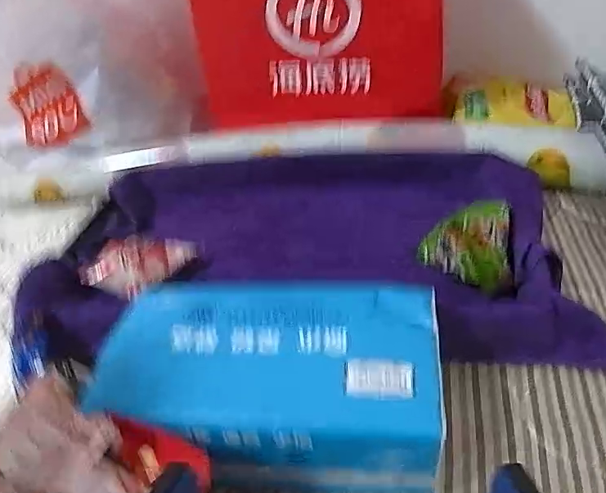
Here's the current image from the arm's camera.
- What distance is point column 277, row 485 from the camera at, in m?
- 0.204 m or so.
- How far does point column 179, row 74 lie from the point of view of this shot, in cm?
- Close to 51.9 cm.
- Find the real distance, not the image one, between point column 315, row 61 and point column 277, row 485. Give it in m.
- Estimated: 0.368 m.
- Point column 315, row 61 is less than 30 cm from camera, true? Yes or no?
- No.
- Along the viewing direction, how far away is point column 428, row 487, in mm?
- The camera is 190 mm from point column 428, row 487.
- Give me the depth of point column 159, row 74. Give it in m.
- It's about 0.493 m away.
